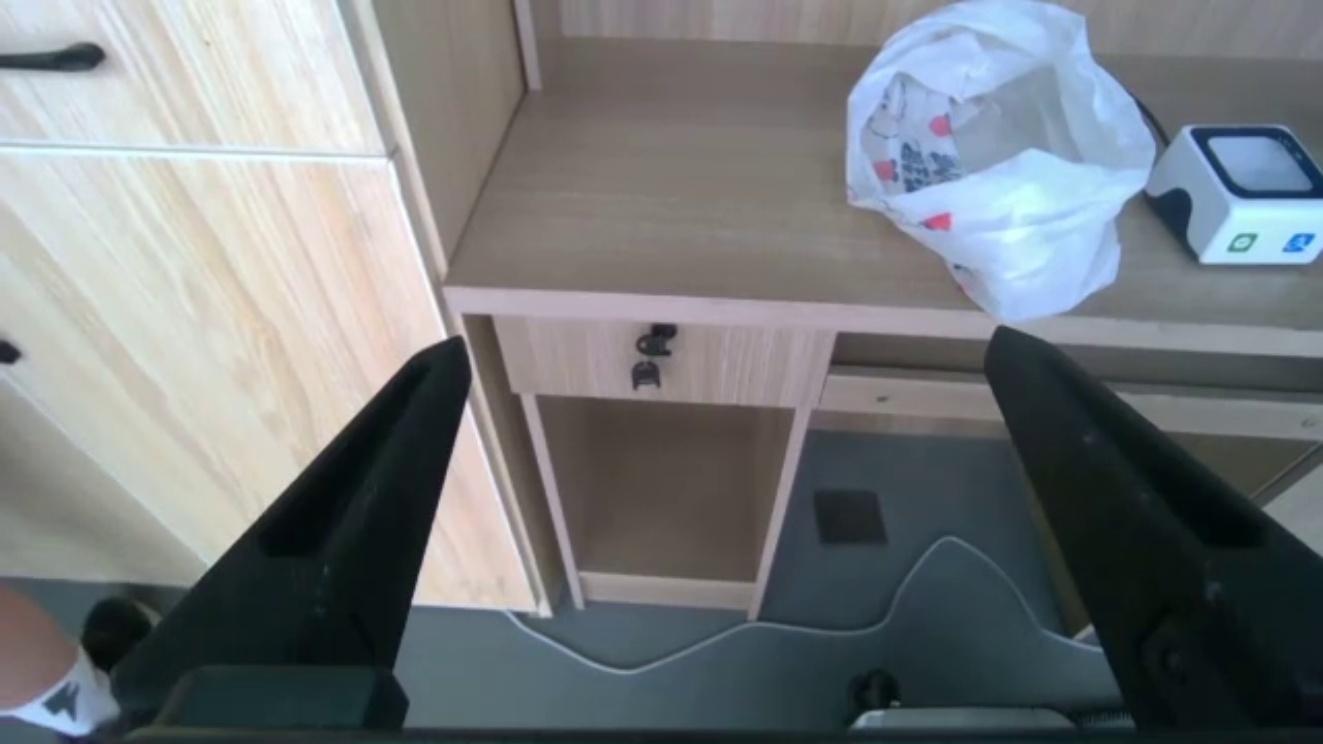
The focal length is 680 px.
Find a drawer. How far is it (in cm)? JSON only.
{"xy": [571, 358], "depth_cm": 56.7}
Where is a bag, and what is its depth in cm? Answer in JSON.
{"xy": [985, 137], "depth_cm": 63.1}
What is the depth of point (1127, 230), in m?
0.56
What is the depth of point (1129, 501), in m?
0.09
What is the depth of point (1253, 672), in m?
0.07
